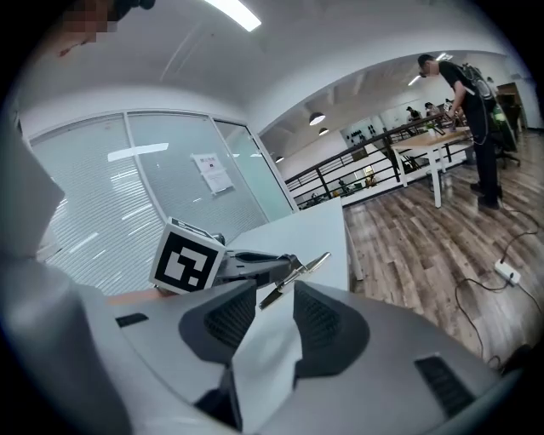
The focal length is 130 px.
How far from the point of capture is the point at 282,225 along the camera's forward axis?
0.895 meters

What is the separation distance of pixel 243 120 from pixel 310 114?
209.8cm

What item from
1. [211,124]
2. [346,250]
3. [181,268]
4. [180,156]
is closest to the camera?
[181,268]

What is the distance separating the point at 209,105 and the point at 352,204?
3.014 metres

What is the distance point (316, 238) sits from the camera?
1.646 ft

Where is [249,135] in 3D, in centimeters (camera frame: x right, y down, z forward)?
(-43.6, -159.4, 225.5)

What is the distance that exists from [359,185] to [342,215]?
2.697 meters

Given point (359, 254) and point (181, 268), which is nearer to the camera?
point (181, 268)

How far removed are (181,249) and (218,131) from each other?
6.406ft

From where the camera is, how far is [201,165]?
3.870ft

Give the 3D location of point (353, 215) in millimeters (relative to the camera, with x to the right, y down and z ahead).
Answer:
(1335, -29, 1895)

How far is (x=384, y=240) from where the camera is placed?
1.086m

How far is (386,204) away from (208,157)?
2476 mm

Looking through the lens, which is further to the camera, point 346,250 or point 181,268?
point 346,250

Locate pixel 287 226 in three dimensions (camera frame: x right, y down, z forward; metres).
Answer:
(0.098, 0.055, 0.817)

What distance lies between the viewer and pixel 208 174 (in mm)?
1224

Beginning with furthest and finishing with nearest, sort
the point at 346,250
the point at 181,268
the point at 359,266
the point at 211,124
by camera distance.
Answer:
the point at 211,124
the point at 359,266
the point at 346,250
the point at 181,268

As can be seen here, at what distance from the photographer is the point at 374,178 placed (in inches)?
91.24

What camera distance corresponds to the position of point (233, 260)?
176 millimetres

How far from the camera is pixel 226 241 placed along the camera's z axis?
120.0cm

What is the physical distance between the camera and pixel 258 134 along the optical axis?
241.0 cm

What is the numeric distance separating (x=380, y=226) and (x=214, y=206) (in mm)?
1907
